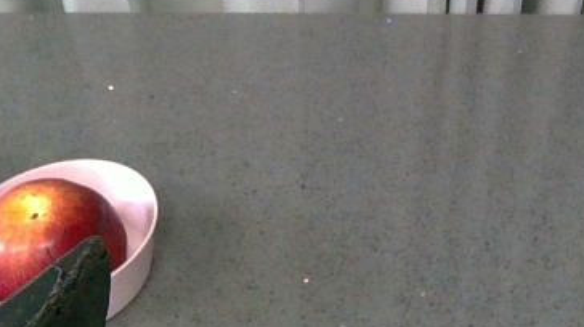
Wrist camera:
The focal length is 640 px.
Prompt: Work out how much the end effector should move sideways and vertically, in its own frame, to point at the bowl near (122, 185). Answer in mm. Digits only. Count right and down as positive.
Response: [-138, 180]

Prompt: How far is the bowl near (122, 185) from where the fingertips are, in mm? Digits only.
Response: 345

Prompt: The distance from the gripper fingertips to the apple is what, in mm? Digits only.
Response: 289

